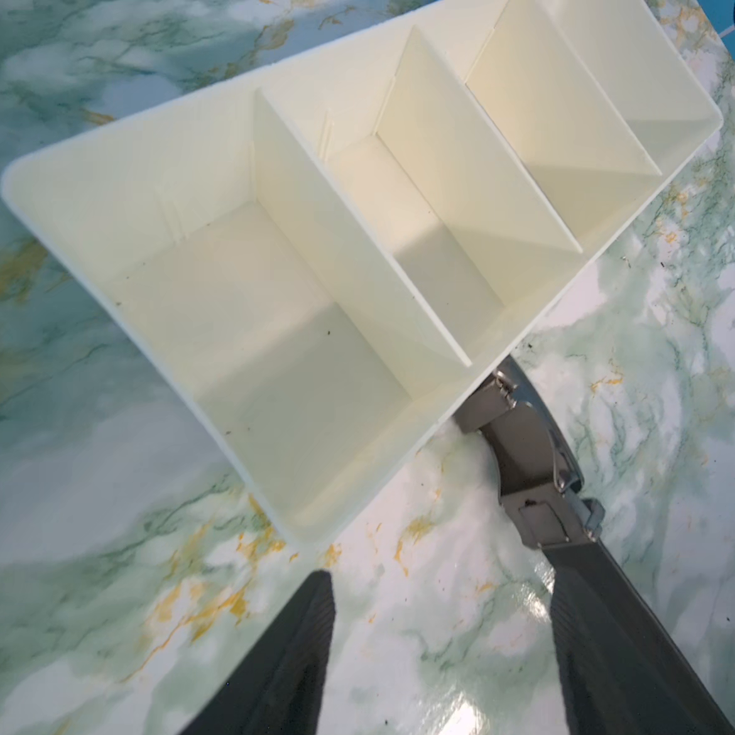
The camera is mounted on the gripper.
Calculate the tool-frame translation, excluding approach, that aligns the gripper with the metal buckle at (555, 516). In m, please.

Shift 0.054 m to the right and 0.055 m down.

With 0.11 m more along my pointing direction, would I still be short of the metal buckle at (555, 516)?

No.

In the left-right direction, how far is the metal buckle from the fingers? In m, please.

Approximately 0.054 m to the right.

